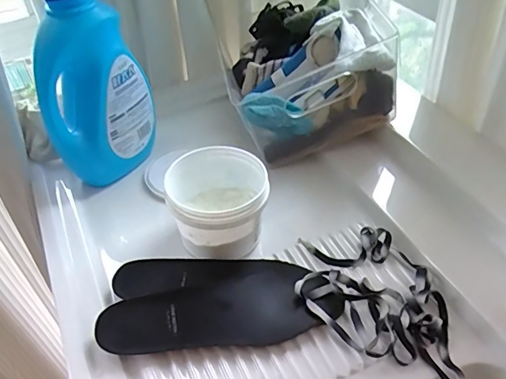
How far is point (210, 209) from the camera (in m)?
0.540
